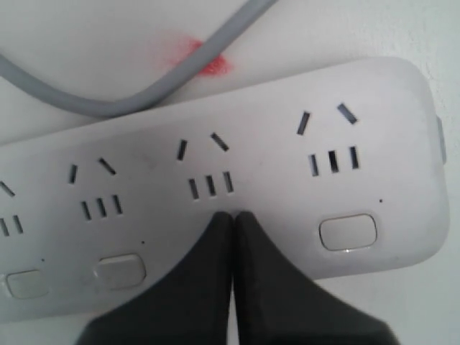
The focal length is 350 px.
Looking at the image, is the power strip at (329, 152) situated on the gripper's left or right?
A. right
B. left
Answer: A.
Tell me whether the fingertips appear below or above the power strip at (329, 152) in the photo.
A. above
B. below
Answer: B.
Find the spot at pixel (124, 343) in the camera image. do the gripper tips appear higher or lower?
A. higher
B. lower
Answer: A.
